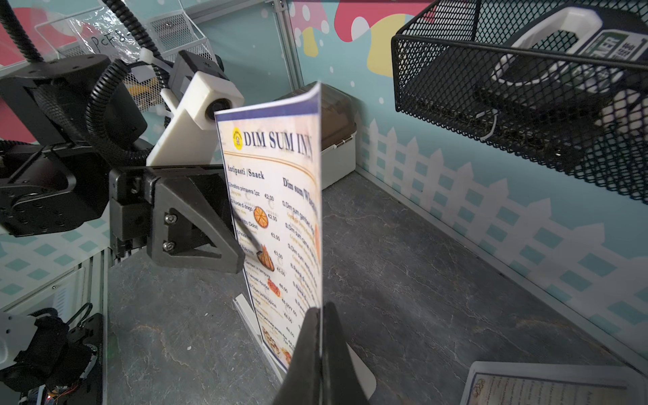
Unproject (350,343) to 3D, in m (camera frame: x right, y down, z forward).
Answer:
(0.058, 0.247, 0.408)

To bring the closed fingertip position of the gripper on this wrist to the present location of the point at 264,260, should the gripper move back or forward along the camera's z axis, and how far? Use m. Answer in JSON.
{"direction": "forward", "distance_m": 0.052}

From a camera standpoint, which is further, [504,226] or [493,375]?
[504,226]

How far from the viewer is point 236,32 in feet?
1.973

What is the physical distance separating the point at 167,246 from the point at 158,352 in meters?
0.436

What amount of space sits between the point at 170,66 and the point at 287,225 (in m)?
0.161

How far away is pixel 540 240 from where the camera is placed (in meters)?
0.391

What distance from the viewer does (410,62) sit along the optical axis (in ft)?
0.750

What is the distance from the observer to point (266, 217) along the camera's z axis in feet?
0.428

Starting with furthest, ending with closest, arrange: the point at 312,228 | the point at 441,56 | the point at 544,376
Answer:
1. the point at 544,376
2. the point at 441,56
3. the point at 312,228

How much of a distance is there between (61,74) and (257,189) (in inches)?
6.77

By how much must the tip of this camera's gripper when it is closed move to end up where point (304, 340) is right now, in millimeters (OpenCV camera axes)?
(-5, -6, -20)

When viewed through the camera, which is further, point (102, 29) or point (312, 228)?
point (102, 29)

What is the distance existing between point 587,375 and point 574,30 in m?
0.297

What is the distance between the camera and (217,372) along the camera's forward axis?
1.362ft

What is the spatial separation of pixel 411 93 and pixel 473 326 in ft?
1.259

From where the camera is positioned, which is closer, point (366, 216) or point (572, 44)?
point (572, 44)

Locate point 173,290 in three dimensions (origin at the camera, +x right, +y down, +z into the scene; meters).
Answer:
(-0.346, 0.209, 0.540)

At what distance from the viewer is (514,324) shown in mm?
384

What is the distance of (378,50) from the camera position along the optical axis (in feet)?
1.537

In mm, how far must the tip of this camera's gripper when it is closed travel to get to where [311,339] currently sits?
21

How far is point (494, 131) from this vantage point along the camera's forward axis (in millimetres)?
205

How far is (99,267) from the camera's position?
0.622 m

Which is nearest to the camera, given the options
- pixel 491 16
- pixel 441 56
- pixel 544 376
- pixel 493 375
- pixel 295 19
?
pixel 441 56

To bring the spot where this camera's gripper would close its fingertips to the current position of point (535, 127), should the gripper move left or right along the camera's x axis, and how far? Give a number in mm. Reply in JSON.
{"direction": "right", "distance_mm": 173}

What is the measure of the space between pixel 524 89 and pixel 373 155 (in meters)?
0.481

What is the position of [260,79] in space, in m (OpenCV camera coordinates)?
(-0.178, -0.332, 0.693)
